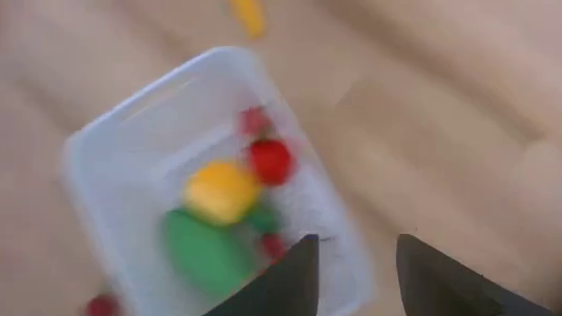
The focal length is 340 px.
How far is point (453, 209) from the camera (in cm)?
29.3
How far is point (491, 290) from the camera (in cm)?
6.8
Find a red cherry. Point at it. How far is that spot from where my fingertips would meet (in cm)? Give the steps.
Where the fingertips would meet: at (363, 245), depth ≈ 10.9 cm
Red cherry: at (271, 159), depth ≈ 29.5 cm
Ahead = object depth - fingertip depth = 29.5 - 10.9 = 18.6 cm
Right of the fingertips ≈ -6.1 cm
Down from the fingertips ≈ -4.4 cm
Distance = sqrt(ahead^2 + right^2 + down^2) = sqrt(18.6^2 + (-6.1)^2 + (-4.4)^2) = 20.1 cm
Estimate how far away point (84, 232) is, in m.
0.322
